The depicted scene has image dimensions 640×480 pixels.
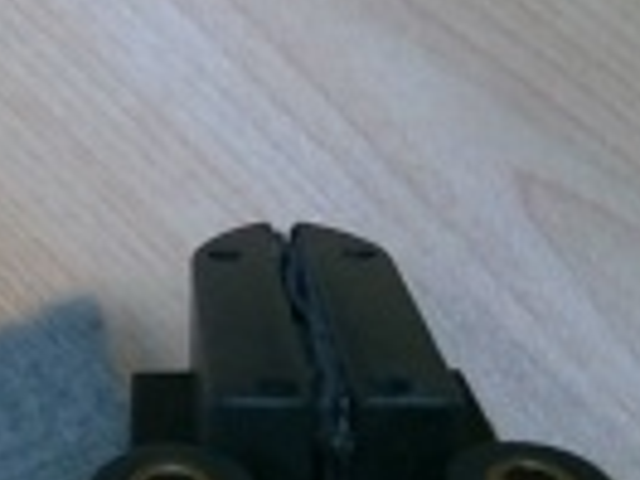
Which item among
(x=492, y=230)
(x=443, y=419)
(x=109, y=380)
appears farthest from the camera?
(x=492, y=230)

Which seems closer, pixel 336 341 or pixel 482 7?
pixel 336 341

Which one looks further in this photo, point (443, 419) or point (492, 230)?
point (492, 230)

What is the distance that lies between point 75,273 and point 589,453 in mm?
61

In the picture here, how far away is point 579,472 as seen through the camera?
0.239ft

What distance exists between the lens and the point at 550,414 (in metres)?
0.122

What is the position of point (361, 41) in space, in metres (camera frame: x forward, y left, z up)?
(0.133, -0.005, 0.025)

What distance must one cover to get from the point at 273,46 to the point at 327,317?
0.181 feet

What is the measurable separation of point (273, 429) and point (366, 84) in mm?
66

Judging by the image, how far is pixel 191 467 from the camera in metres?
0.071

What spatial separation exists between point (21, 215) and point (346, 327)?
2.12 inches

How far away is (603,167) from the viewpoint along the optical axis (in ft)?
0.431

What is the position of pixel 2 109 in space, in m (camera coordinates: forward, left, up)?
(0.126, 0.039, 0.016)

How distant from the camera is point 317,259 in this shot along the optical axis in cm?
9.4

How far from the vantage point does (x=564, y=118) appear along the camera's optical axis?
0.133 meters

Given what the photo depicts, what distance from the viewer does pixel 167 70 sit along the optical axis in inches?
5.11

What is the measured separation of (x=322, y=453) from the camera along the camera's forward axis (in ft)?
0.253

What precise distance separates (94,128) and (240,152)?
0.018 metres

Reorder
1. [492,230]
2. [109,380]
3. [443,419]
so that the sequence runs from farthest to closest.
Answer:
[492,230] → [109,380] → [443,419]

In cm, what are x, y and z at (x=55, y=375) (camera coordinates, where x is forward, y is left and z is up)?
(10.1, 2.6, -1.3)

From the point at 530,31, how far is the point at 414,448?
7.5cm

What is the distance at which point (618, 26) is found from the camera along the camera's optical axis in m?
0.138

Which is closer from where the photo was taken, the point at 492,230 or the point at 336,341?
the point at 336,341
